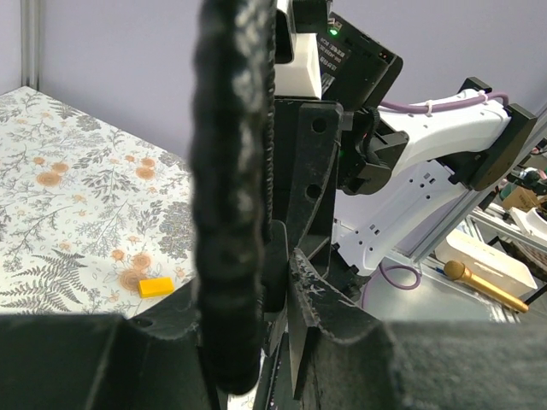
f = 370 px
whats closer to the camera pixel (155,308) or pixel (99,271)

I'd say pixel (155,308).

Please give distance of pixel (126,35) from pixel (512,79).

approx 30.4 in

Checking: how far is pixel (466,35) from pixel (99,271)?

I'd say 29.4 in.

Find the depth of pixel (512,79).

Roughly 27.3 in from the viewpoint.

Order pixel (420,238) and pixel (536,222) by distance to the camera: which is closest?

The closer one is pixel (420,238).

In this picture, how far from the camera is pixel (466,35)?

Its depth is about 26.3 in.

